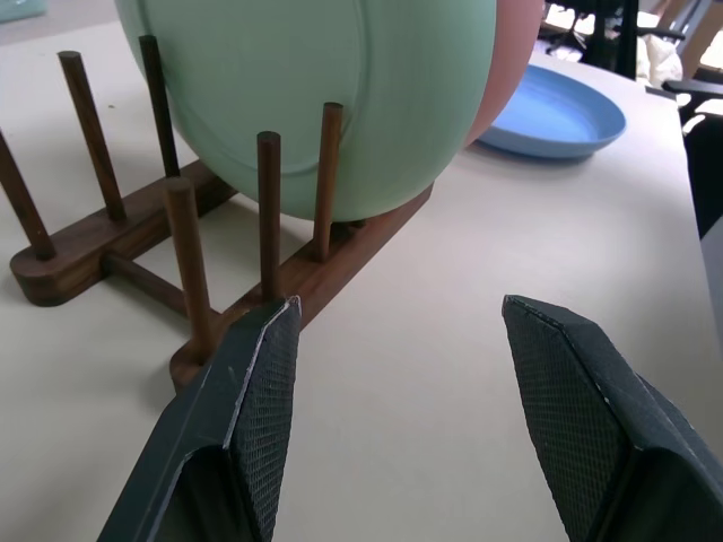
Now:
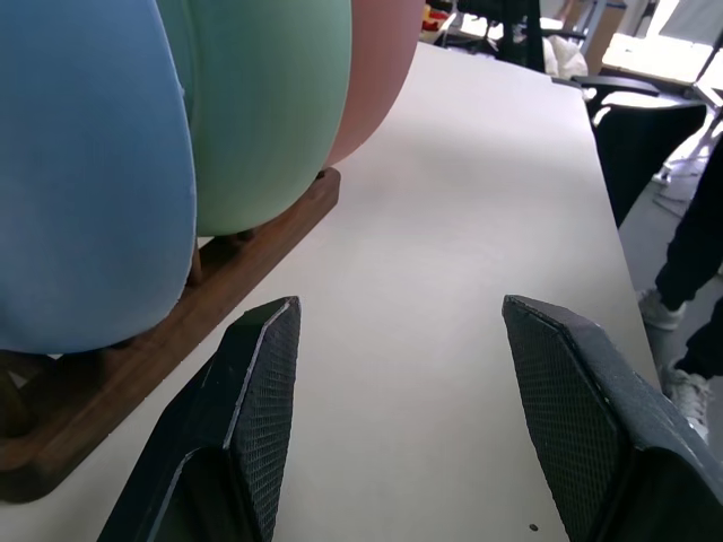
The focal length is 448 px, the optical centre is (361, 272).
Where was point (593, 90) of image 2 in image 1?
[687, 97]
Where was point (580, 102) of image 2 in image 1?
[674, 114]
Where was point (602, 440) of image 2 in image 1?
on the gripper
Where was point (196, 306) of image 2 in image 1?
[321, 280]
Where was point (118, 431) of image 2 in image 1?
hidden
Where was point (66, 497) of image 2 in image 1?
hidden
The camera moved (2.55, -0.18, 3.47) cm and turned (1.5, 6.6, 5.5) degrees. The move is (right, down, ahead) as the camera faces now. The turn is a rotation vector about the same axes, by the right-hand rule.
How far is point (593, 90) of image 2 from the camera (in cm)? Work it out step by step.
Match in image 1: (687, 97)
Lens distortion: small
With the camera's turn undone = (687, 97) rotated by (-1.5, -6.6, -5.5) degrees = (595, 96)
Disparity in y = 96 - 90 = 6 px, too small to triangulate
Depth by eye ~ 94.1 cm
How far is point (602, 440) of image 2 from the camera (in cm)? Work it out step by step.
Match in image 1: it moves with the camera, so can't triangulate
Depth by eye ~ 6.1 cm
